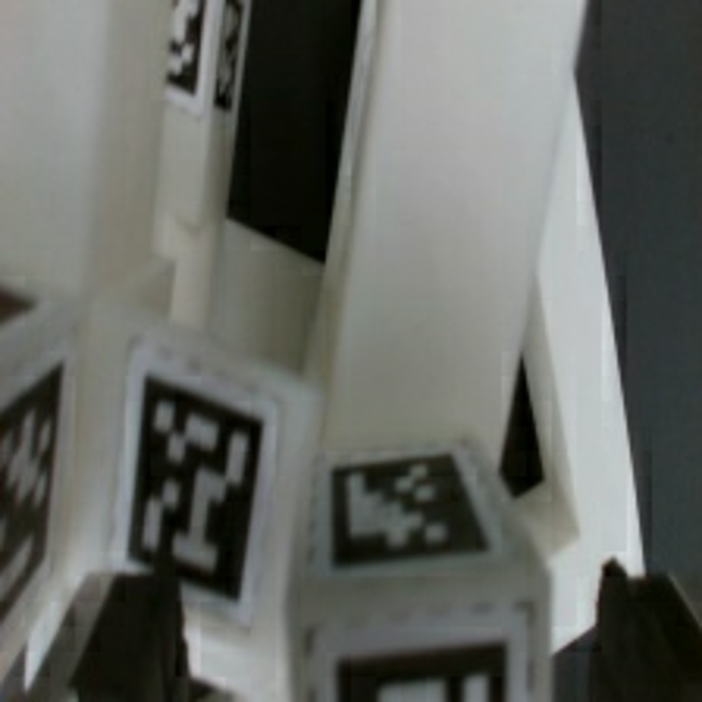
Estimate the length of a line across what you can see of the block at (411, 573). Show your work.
True size ≈ 3.0 cm
Edges: (296, 573), (543, 573)
Apparent size = 543 - 296 = 247 px
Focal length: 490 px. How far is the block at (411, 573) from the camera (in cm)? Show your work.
Depth = focal length * true size / apparent size = 490 * 3.0 / 247 = 6.0 cm
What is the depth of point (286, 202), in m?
0.18
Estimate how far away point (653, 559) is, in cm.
20.2
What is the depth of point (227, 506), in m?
0.09
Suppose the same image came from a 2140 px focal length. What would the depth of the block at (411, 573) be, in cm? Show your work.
Depth = focal length * true size / apparent size = 2140 * 3.0 / 247 = 26.0 cm
